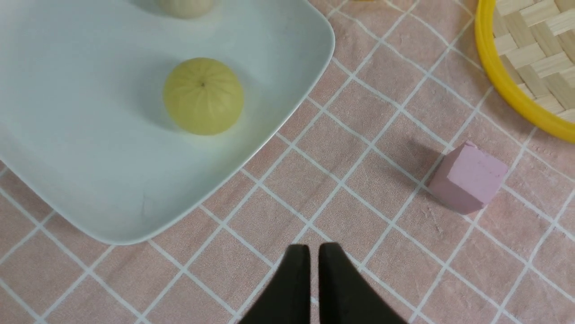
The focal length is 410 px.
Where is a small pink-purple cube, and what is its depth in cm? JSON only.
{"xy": [468, 179], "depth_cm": 28.1}
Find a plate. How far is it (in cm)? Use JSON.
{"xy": [122, 172], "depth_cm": 29.9}
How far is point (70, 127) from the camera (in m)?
0.307
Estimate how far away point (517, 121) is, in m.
0.335
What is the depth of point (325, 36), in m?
0.320
